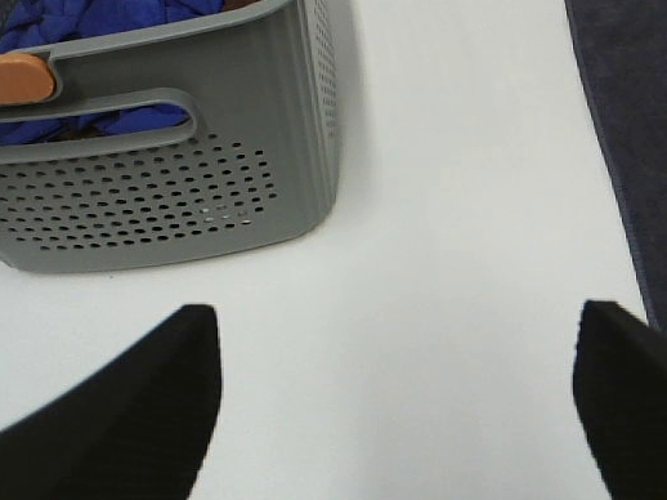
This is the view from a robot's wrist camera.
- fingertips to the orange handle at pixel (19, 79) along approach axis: 6.9 inches.
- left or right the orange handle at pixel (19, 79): Left.
